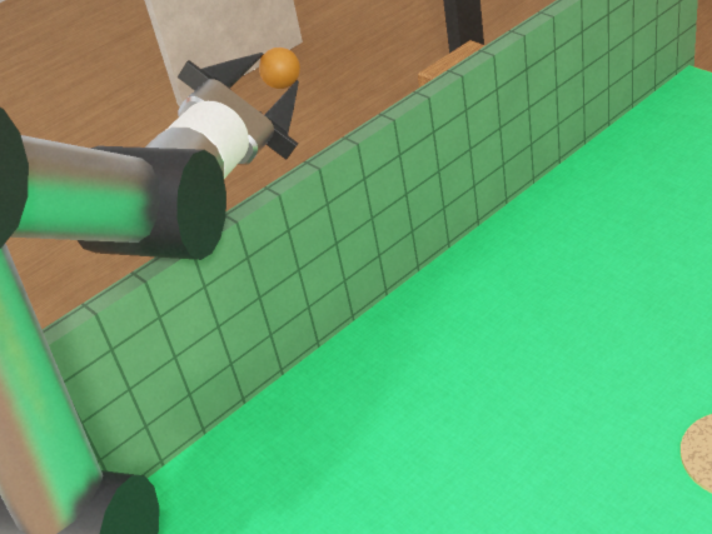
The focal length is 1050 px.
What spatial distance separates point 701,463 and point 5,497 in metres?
0.514

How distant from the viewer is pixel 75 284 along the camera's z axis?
2621mm

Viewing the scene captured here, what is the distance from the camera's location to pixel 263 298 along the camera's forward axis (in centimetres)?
91.6

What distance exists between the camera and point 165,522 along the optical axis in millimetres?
867

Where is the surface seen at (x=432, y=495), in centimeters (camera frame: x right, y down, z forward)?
(6.1, 18.5, 84.1)

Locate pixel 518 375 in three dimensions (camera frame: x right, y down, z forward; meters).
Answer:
(0.145, 0.097, 0.924)

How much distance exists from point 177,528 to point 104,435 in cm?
9.5

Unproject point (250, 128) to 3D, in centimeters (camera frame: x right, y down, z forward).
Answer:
(-9.0, -11.9, 90.6)

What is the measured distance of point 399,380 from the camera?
3.096 feet

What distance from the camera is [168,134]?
83.0 cm

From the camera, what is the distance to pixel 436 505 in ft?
2.732

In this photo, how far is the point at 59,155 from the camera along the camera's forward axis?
0.651m

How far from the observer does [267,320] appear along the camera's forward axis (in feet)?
3.054

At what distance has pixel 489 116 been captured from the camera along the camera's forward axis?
1035mm
